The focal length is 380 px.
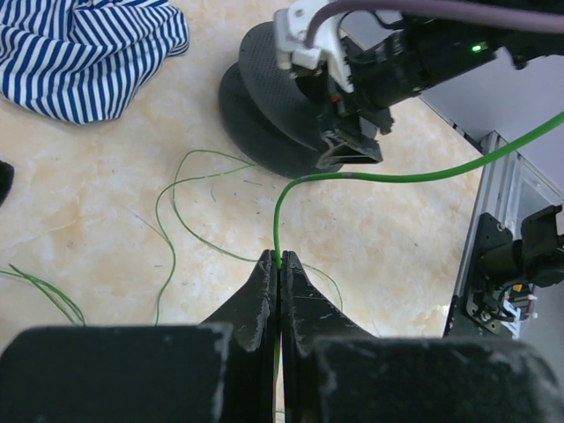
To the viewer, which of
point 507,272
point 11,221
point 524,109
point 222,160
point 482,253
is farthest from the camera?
point 524,109

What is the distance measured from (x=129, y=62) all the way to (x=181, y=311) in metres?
0.273

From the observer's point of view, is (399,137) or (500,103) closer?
(399,137)

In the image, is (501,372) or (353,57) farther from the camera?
(353,57)

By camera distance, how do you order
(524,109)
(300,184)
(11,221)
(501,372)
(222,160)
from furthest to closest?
(524,109)
(300,184)
(222,160)
(11,221)
(501,372)

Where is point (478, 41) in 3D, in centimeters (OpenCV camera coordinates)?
(15.1, -13.0, 28.9)

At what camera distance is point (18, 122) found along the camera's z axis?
371 millimetres

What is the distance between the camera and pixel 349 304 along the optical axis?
1.537 feet

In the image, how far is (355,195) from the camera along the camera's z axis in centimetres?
53.7

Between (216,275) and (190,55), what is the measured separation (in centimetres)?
29.2

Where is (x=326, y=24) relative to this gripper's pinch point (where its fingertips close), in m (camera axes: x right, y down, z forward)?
(0.035, -0.163, 0.141)

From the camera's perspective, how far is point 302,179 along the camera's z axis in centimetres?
49.6

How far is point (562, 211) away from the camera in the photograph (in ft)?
1.568

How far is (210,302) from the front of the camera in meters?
0.394

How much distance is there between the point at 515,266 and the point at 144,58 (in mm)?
559

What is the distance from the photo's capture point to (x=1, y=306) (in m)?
0.314

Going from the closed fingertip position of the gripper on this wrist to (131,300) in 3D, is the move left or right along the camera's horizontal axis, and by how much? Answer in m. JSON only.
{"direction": "left", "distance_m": 0.143}

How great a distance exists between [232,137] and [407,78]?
23.0 cm

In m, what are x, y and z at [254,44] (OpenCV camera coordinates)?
(-0.033, -0.200, 0.455)

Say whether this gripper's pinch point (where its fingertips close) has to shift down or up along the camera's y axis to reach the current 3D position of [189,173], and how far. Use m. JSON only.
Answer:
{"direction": "up", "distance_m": 0.063}

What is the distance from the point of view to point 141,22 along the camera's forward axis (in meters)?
0.422

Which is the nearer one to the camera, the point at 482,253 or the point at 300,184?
the point at 300,184

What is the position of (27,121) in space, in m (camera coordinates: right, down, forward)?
(-0.254, -0.090, 0.375)

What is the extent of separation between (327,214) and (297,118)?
13.5 cm

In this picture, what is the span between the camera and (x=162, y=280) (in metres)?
0.380

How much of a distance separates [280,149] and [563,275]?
39.3 centimetres

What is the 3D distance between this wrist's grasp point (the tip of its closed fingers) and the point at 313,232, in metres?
0.335
